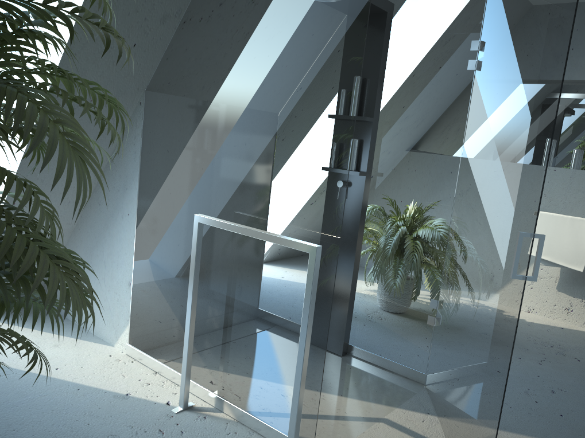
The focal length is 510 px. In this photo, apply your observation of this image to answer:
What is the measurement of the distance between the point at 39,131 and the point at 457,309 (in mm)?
1917

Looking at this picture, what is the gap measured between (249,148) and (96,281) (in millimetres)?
1364

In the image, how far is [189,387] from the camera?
7.24 feet

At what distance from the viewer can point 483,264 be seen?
2.00 m

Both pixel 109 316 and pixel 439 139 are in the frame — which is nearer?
pixel 439 139

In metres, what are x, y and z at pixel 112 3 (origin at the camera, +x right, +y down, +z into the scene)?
(-0.72, -0.86, 2.04)

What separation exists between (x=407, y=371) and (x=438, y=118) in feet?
4.45

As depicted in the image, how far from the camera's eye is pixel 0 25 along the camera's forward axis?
45.3 inches

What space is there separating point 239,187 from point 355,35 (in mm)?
756

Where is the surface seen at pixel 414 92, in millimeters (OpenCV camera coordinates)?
(637, -666, 2667)

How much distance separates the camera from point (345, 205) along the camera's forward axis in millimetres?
2895

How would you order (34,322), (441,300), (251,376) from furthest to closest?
(441,300) → (251,376) → (34,322)

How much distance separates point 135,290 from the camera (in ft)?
8.54

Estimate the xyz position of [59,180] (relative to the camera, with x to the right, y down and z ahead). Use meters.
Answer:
(-1.19, -0.20, 2.61)

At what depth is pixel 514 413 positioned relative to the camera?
2.51m

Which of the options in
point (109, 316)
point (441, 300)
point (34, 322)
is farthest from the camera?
point (109, 316)

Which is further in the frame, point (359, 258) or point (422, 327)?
point (359, 258)

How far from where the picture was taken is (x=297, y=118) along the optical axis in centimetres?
189

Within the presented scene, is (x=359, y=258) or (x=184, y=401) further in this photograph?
(x=359, y=258)

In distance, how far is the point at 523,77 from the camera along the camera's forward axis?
5.96 ft

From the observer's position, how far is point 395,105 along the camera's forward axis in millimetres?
2738

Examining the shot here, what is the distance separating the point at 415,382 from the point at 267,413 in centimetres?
101

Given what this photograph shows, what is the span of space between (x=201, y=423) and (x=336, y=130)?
132 centimetres
